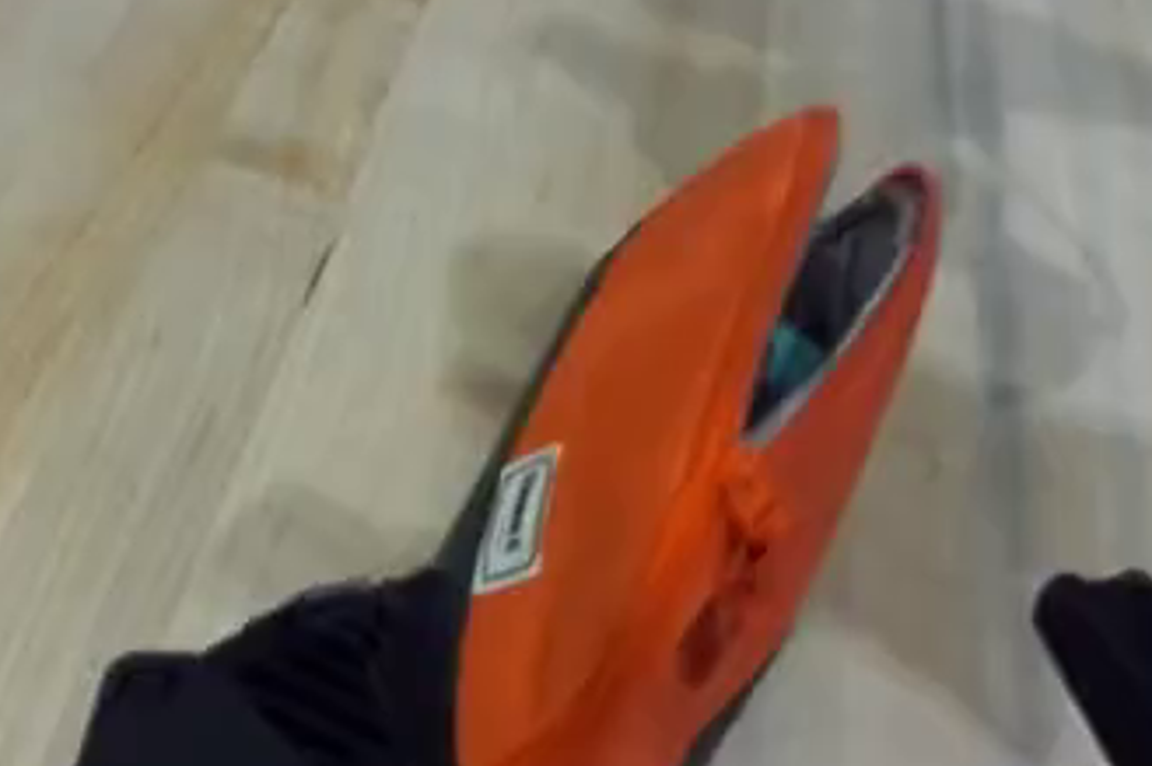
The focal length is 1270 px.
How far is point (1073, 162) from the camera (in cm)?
56.0
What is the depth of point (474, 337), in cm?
39.3
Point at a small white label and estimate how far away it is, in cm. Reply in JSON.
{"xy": [509, 564], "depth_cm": 29.5}
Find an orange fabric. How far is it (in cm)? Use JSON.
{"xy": [618, 648], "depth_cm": 25.9}
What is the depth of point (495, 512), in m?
0.309
